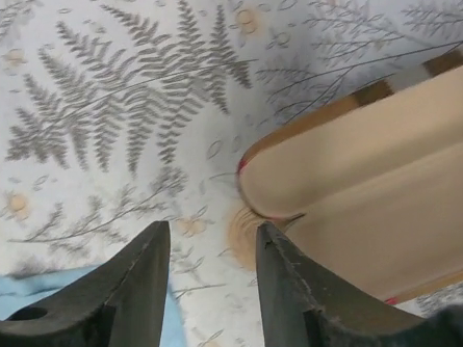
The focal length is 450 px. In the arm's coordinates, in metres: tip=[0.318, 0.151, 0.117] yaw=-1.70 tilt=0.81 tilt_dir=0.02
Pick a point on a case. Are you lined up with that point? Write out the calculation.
Case: pixel (415, 191)
Going straight down, the gripper lands at: (239, 198)
Gap right in the image ≈ 0.095 m
Gap up in the image ≈ 0.002 m
Image right, in the arm's axes = (cos(yaw), sin(yaw)) = (cos(-1.70), sin(-1.70)) = (-0.129, -0.992)
Image up, in the arm's axes = (-sin(yaw), cos(yaw)) = (0.992, -0.129)
Move = gap right × image right + gap up × image up = 0.095 × (-0.129, -0.992) + 0.002 × (0.992, -0.129) = (-0.010, -0.094) m
Target = tip + move = (0.318, 0.151) + (-0.010, -0.094) = (0.308, 0.057) m
Distance to move = √((-0.010)² + (-0.094)²) = 0.095 m
Lined up (within 0.02 m)? 0.095 ≥ 0.02, so no
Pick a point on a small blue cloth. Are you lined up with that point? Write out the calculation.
Small blue cloth: pixel (2, 295)
Going straight down, the gripper lands at: (239, 198)
Gap right in the image ≈ -0.155 m
Gap up in the image ≈ -0.069 m
Image right, in the arm's axes = (cos(yaw), sin(yaw)) = (cos(-1.70), sin(-1.70)) = (-0.129, -0.992)
Image up, in the arm's axes = (-sin(yaw), cos(yaw)) = (0.992, -0.129)
Move = gap right × image right + gap up × image up = -0.155 × (-0.129, -0.992) + (-0.069) × (0.992, -0.129) = (-0.048, 0.163) m
Target = tip + move = (0.318, 0.151) + (-0.048, 0.163) = (0.270, 0.314) m
Distance to move = √((-0.048)² + 0.163²) = 0.170 m
Lined up (within 0.02 m)? 0.170 ≥ 0.02, so no
